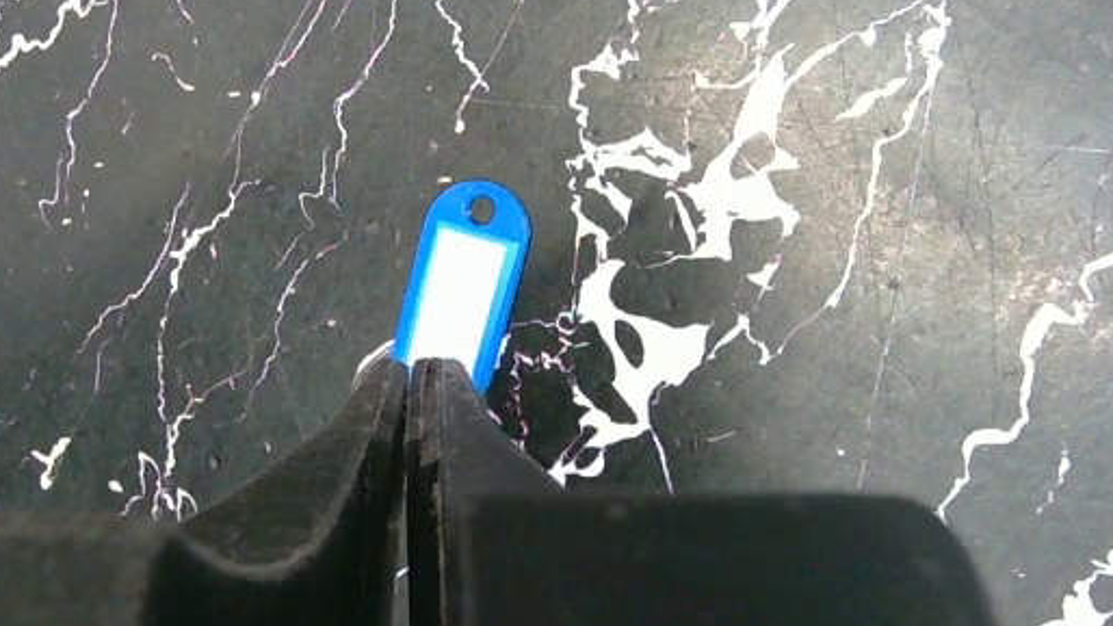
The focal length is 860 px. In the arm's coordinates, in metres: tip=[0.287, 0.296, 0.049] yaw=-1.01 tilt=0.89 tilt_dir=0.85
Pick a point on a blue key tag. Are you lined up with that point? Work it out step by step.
Blue key tag: at (477, 235)
Going straight down, the gripper lands at: (464, 349)
Offset right in the image ~ 0.005 m
Offset up in the image ~ 0.024 m
Image right, in the arm's axes = (cos(yaw), sin(yaw)) = (cos(-1.01), sin(-1.01)) = (0.532, -0.847)
Image up, in the arm's axes = (-sin(yaw), cos(yaw)) = (0.847, 0.532)
Move = offset right * image right + offset up * image up = 0.005 * (0.532, -0.847) + 0.024 * (0.847, 0.532) = (0.023, 0.009) m
New position = tip + move = (0.287, 0.296) + (0.023, 0.009) = (0.310, 0.305) m
Distance to move = sqrt(0.023**2 + 0.009**2) = 0.025 m
Lined up (within 0.02 m)? 0.025 >= 0.02, so no
